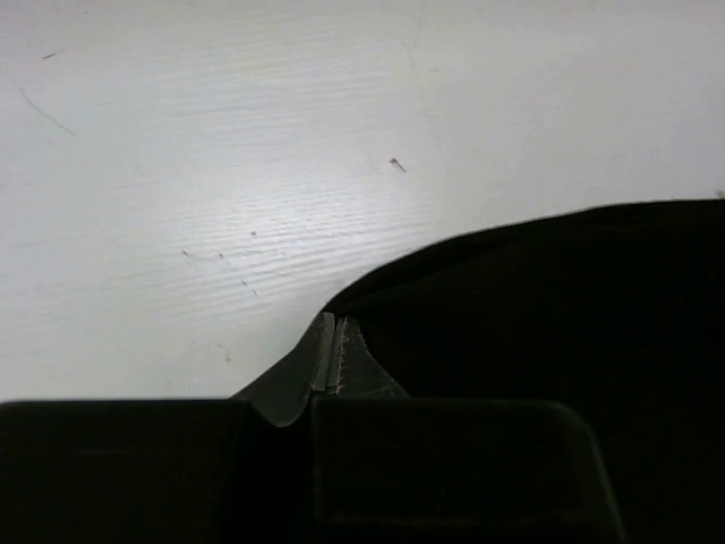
camera range to the spot at <583, 119> - 10 inches
lens-to-spot at <559, 134> distance - 10 inches
farther from viewpoint the spot at <573, 23> vs the spot at <138, 127> - The spot at <573, 23>
